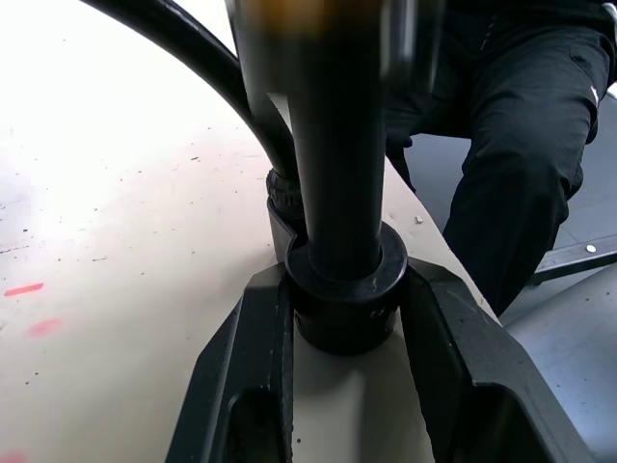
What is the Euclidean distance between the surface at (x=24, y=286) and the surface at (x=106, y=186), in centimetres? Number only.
4.5
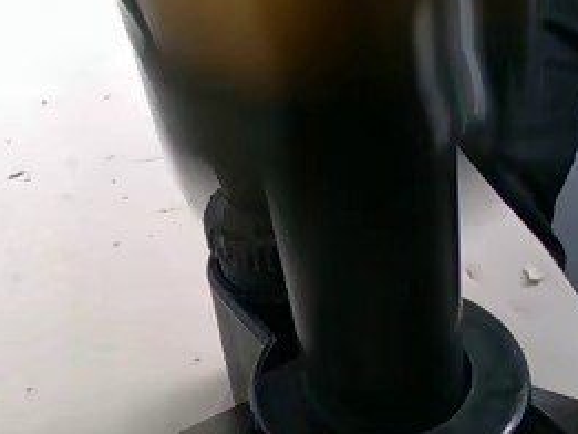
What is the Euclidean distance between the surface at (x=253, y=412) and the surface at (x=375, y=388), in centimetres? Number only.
1.4
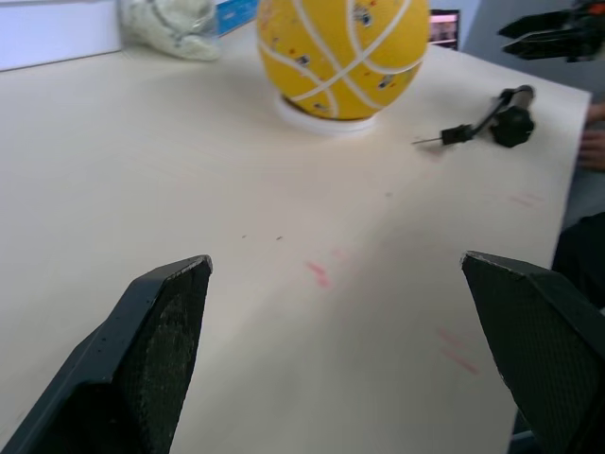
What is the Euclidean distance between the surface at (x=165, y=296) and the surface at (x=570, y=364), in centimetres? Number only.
7.3
